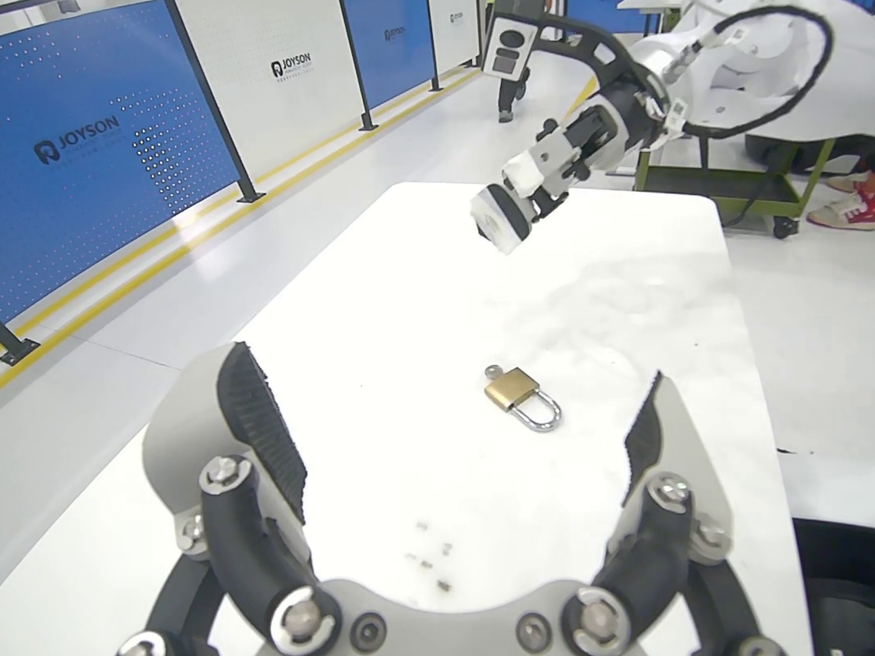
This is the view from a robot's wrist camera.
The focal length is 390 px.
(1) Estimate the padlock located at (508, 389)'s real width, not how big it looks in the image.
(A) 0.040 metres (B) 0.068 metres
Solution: A
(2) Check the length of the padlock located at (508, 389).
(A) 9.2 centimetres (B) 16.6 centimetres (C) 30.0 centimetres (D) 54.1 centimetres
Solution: A
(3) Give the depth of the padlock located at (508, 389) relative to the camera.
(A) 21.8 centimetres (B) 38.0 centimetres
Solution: B
